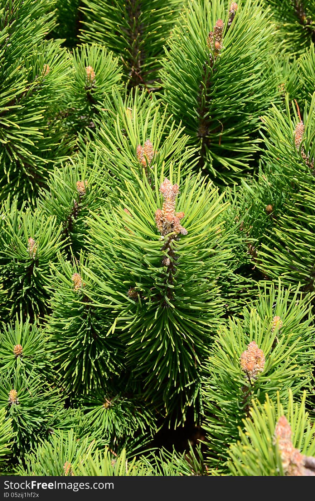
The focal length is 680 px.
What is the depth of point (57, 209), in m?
0.52
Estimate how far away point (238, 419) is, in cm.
41.0
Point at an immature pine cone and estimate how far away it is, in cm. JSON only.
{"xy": [252, 360], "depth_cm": 39.2}
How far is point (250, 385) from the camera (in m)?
0.40
